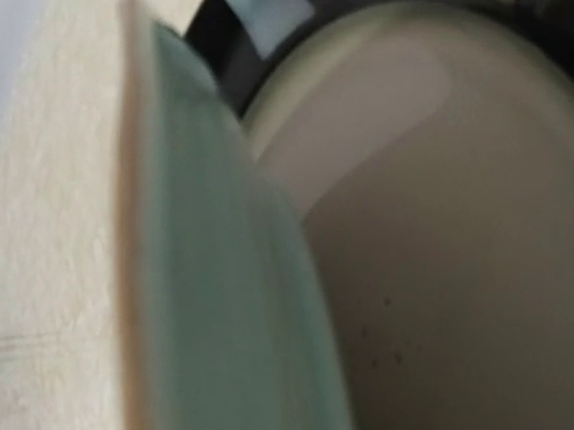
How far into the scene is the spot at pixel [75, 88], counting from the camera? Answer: 39.8 centimetres.
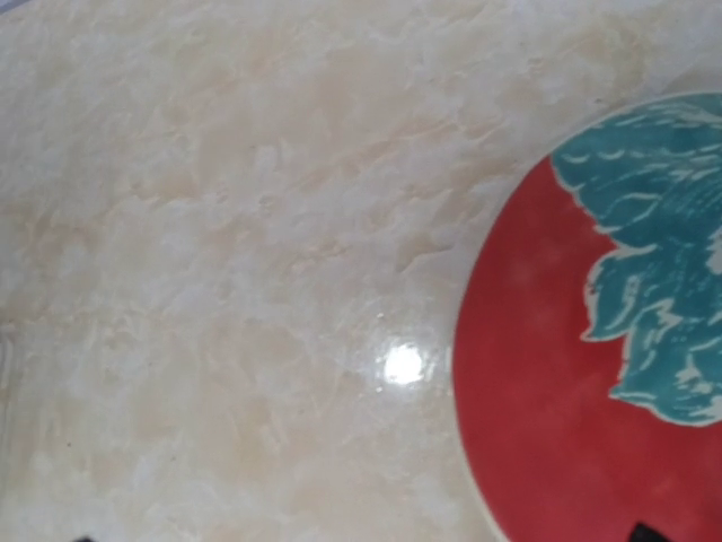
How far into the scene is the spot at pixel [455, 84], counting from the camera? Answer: 27.1 centimetres.
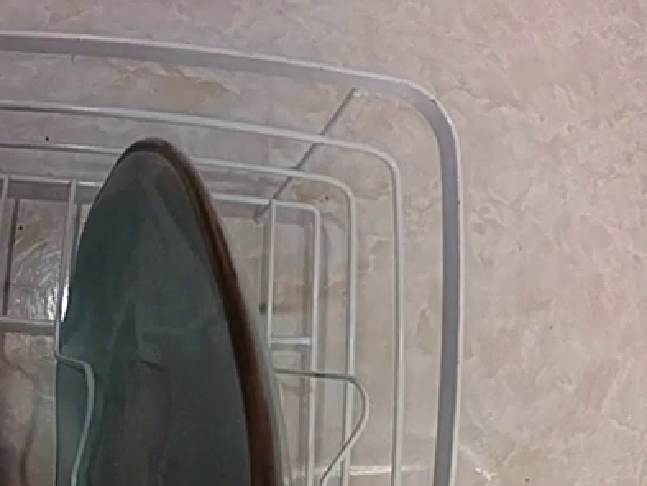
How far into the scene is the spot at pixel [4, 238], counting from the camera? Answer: 23.6 centimetres.
